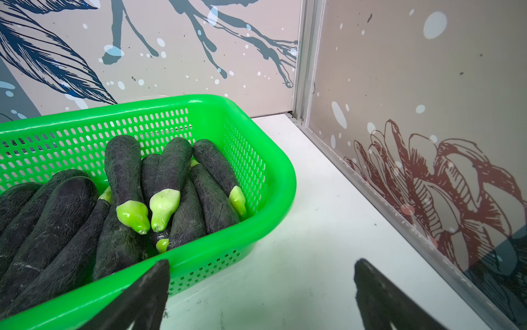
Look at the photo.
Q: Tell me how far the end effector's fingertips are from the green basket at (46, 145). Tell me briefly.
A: Looks like 33.0 cm.
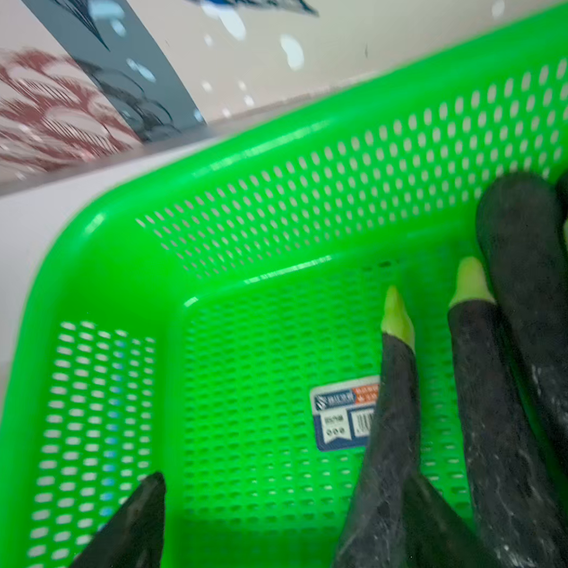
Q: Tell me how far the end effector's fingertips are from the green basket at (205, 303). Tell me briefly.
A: Looks like 20.4 cm.
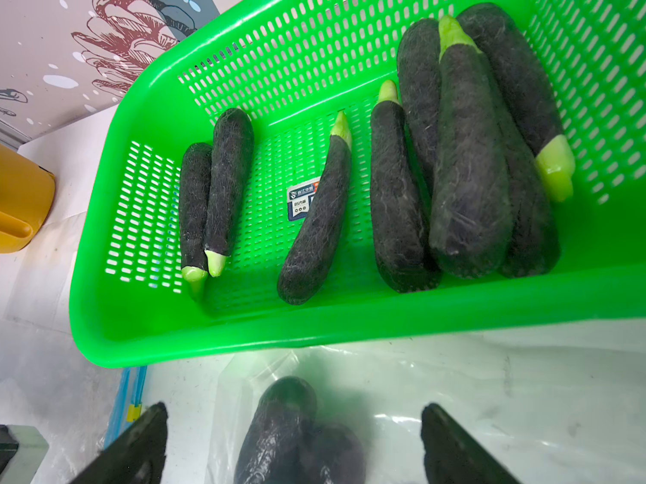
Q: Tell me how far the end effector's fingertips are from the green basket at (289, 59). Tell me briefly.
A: Looks like 27.5 cm.
